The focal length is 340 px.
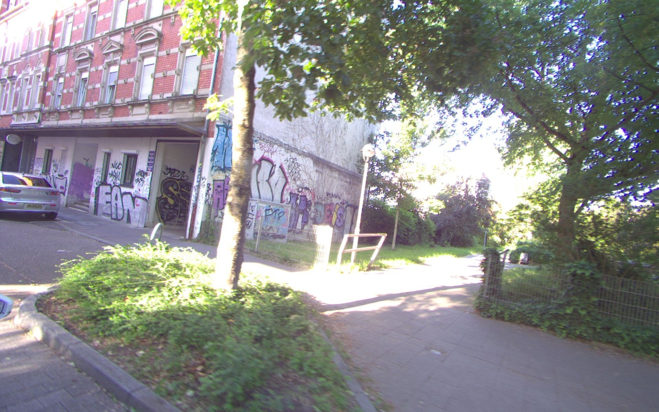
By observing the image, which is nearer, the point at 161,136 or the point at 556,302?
the point at 556,302

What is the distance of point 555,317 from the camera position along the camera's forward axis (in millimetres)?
6090

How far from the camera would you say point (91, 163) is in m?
17.4

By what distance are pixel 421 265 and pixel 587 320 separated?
827cm

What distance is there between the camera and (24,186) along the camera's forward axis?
11419 millimetres

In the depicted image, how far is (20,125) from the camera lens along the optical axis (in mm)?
21082

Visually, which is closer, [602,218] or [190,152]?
[602,218]

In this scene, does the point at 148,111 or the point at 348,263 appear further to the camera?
the point at 148,111

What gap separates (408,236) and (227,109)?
79.1 feet

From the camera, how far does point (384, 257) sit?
13392 millimetres

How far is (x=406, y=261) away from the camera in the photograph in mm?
13471

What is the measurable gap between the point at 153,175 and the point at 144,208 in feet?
4.21

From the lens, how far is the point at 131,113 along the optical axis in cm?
1417

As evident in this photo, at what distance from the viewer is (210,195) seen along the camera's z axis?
11.4 meters

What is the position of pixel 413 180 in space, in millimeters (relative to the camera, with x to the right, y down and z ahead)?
(4414, -1768, 18070)

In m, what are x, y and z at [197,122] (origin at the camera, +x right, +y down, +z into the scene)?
(-4.60, -3.08, 11.68)

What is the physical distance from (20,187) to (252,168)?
10.9 meters

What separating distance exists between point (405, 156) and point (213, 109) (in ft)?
48.2

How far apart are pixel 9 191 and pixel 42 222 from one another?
1.27 metres

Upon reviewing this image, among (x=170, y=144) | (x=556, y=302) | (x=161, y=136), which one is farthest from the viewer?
(x=170, y=144)

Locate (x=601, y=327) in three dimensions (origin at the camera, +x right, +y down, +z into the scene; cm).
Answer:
(455, 181, 570)

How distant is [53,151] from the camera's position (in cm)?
1815

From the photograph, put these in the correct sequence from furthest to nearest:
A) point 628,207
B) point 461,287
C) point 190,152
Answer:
point 190,152 > point 461,287 > point 628,207
